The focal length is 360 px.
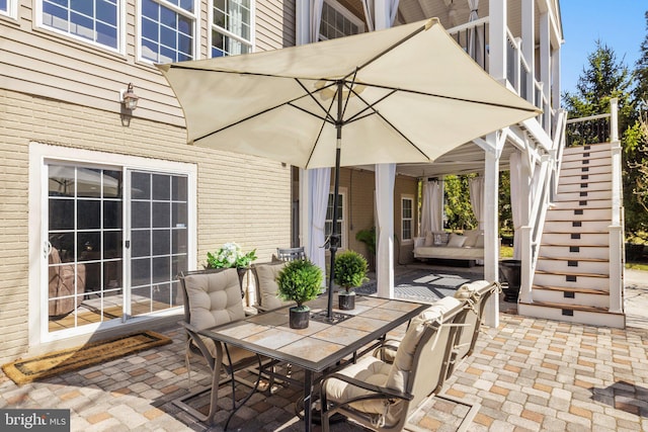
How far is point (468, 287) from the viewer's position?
8.02ft

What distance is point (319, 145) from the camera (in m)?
3.82

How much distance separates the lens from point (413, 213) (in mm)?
12445

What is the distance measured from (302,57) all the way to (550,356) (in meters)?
3.92

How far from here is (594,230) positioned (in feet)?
20.2

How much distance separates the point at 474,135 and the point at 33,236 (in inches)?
172

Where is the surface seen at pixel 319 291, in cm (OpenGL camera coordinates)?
(-3, -54, -255)

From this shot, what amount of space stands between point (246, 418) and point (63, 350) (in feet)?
8.17

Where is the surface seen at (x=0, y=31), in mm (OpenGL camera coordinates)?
(-3046, 1735, -3400)

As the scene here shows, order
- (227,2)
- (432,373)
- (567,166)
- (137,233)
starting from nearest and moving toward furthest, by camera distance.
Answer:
1. (432,373)
2. (137,233)
3. (227,2)
4. (567,166)

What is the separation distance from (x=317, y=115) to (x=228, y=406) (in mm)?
2503

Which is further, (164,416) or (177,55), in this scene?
(177,55)

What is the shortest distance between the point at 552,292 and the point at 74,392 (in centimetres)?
609

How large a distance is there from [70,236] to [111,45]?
2.28 meters

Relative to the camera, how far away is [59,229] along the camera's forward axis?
390 cm

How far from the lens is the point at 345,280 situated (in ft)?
9.86

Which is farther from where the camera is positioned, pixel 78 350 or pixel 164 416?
pixel 78 350

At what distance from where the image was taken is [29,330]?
362 cm

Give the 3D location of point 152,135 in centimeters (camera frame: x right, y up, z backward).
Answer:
(-222, 105, -466)

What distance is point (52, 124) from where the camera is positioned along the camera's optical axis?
12.4ft

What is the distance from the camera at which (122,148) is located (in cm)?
433

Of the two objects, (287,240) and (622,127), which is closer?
(287,240)

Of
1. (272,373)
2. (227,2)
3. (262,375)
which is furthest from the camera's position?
(227,2)
